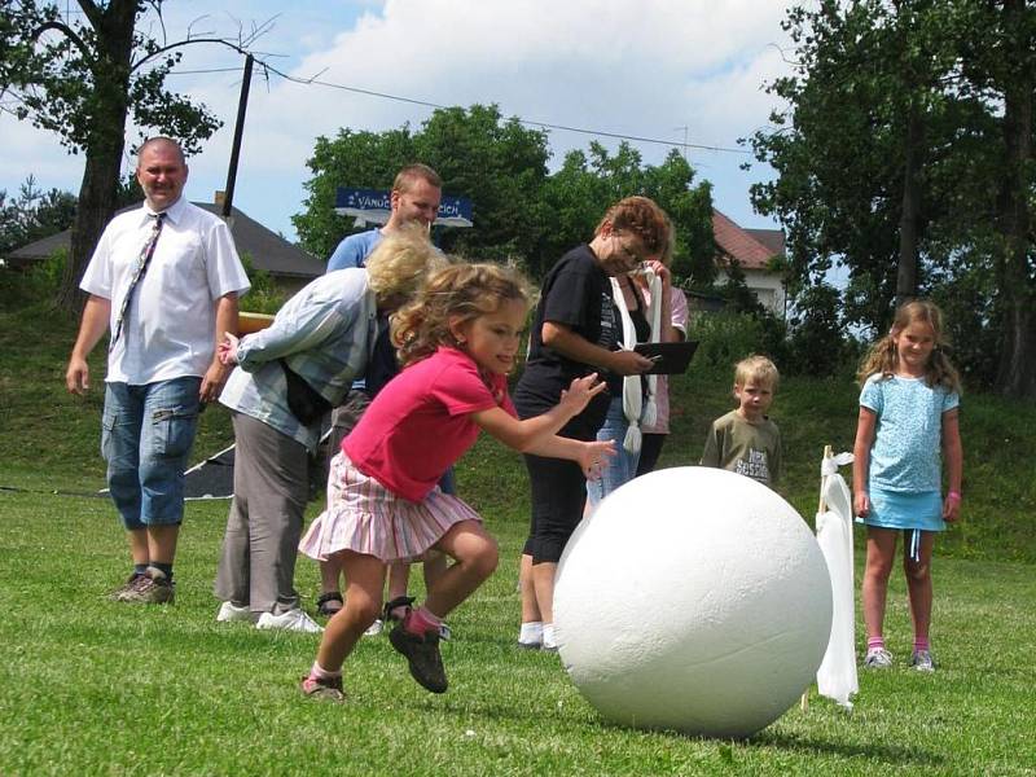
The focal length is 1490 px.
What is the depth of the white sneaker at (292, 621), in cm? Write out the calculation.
Edge pixels: (255, 623), (321, 628)
Actual size across the line of sight ~ 33.4 cm
Size in pixels = sqrt((321 - 255)**2 + (628 - 623)**2) = 66 px
Distance = focal length * actual size / size in pixels = 1490 * 33.4 / 66 = 754.0 cm
